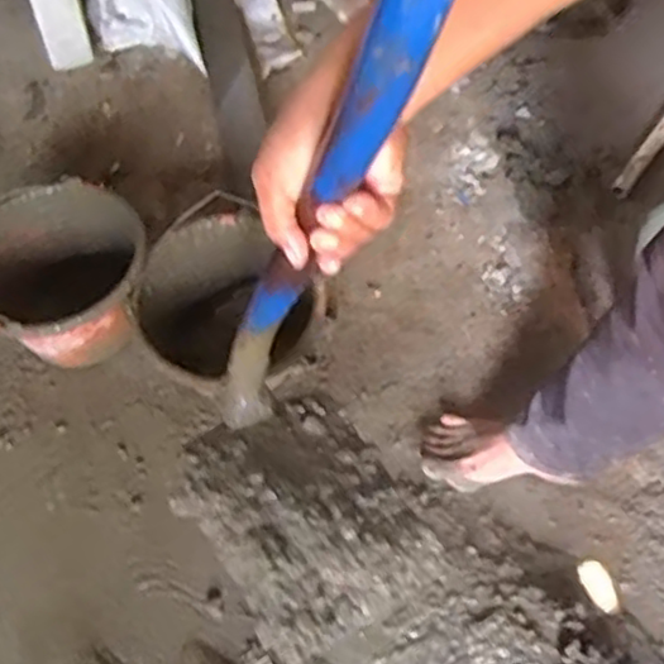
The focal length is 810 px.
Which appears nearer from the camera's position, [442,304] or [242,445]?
[242,445]

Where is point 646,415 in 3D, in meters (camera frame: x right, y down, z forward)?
(0.326, 0.086, 0.850)

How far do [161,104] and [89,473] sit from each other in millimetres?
642

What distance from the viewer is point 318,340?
110.8 cm

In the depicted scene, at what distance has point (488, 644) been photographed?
89.6cm

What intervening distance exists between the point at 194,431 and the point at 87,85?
0.668 meters

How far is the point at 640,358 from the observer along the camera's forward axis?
794mm

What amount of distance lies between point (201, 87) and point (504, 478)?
0.797 meters

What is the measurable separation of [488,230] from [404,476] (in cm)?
42.0

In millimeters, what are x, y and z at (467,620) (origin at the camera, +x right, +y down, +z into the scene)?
(150, 320, 915)

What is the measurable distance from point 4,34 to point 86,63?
0.574 ft

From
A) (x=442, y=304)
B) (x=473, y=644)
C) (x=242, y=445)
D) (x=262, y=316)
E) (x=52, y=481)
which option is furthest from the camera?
(x=442, y=304)

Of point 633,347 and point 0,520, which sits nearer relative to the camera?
point 633,347

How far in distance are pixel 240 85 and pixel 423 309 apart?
0.486 meters

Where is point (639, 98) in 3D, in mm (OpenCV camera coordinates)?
(508, -388, 1343)

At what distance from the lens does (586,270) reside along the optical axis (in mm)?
1193

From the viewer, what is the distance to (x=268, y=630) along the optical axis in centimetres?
68.5

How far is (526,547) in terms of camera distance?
989mm

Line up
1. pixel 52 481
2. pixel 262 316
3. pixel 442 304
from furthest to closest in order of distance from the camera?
pixel 442 304 > pixel 52 481 > pixel 262 316

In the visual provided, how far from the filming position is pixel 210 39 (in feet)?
4.482

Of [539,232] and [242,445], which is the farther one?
[539,232]

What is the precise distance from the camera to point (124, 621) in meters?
0.918

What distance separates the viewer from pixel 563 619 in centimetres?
90.7
